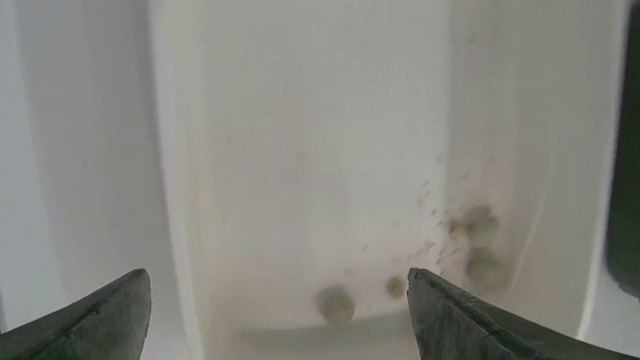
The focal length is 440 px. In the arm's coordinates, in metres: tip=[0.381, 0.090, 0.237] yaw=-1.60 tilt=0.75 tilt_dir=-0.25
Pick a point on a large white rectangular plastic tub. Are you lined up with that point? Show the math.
Large white rectangular plastic tub: at (354, 98)
Spot straight below the gripper: (228, 209)
Offset right in the image ≈ 0.109 m
Offset up in the image ≈ 0.092 m
Image right, in the arm's axes = (cos(yaw), sin(yaw)) = (cos(-1.60), sin(-1.60)) = (-0.029, -1.000)
Image up, in the arm's axes = (-sin(yaw), cos(yaw)) = (1.000, -0.029)
Move = offset right × image right + offset up × image up = 0.109 × (-0.029, -1.000) + 0.092 × (1.000, -0.029) = (0.089, -0.112) m
New position = tip + move = (0.381, 0.090) + (0.089, -0.112) = (0.470, -0.022) m
Distance to move = √(0.089² + (-0.112)²) = 0.143 m
Lined up (within 0.02 m)? 0.143 ≥ 0.02, so no
